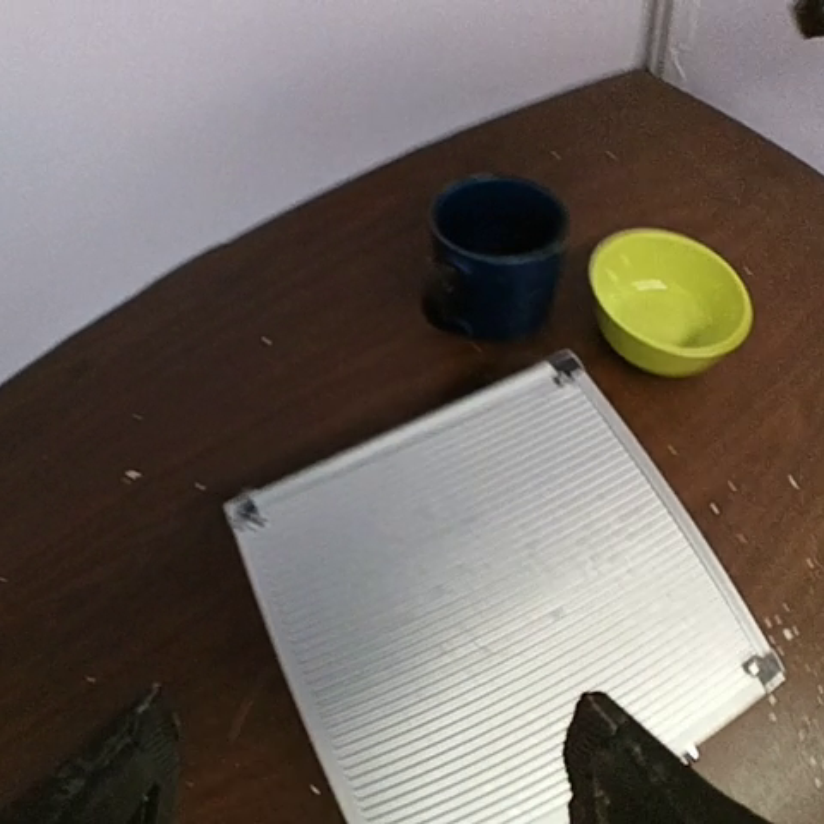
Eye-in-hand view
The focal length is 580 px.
Input: From fingertips to the bowl at pixel [672, 301], what's the distance? (in inches) Just the number.
Output: 15.4
